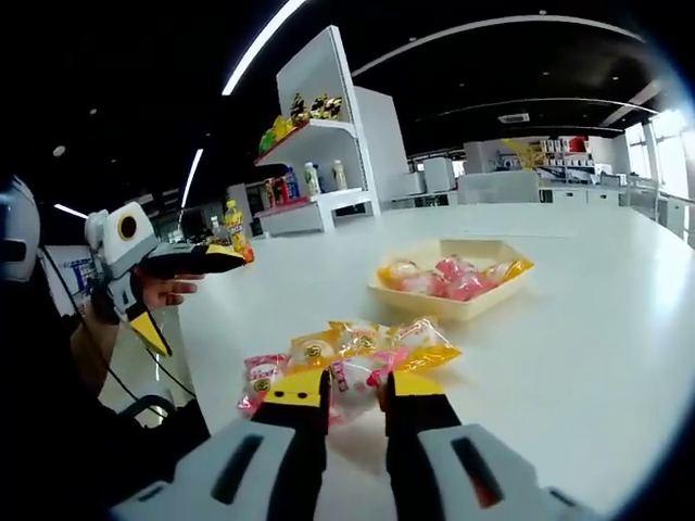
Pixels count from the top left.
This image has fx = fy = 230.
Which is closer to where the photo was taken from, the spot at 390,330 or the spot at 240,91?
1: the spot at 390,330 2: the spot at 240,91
1
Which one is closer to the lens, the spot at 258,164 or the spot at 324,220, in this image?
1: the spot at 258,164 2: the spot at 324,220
2
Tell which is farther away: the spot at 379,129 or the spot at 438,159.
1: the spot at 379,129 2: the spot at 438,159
1
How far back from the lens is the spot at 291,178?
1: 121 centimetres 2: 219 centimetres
1
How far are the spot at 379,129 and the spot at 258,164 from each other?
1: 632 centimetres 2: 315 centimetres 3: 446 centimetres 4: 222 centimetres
4
